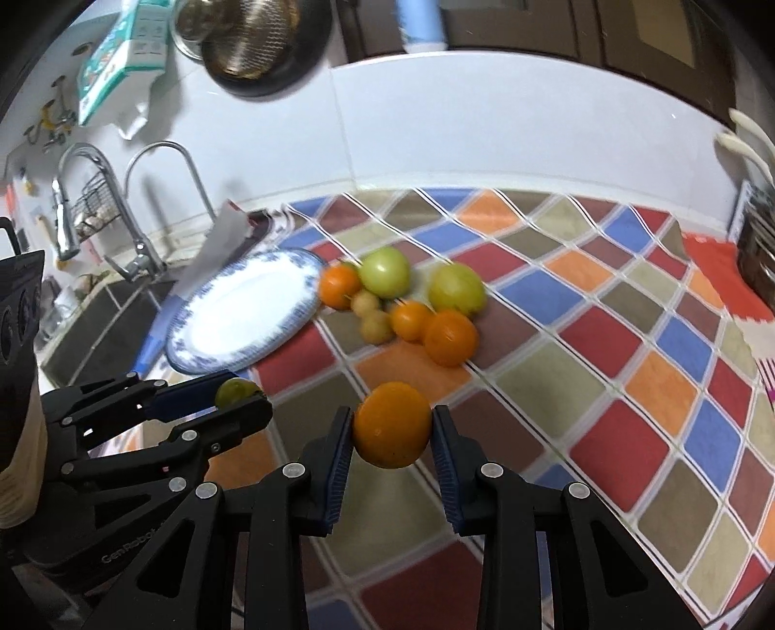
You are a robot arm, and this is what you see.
[request] After a horizontal flip of this frame, like a selfie preview, where would the colourful diamond-patterned cloth seen at (x=612, y=370) appear: right or left?
[reply] Left
[request] Suppose the colourful diamond-patterned cloth seen at (x=612, y=370) gets bumped leftward in the photo. Does that move it toward the centre?
[reply] Yes
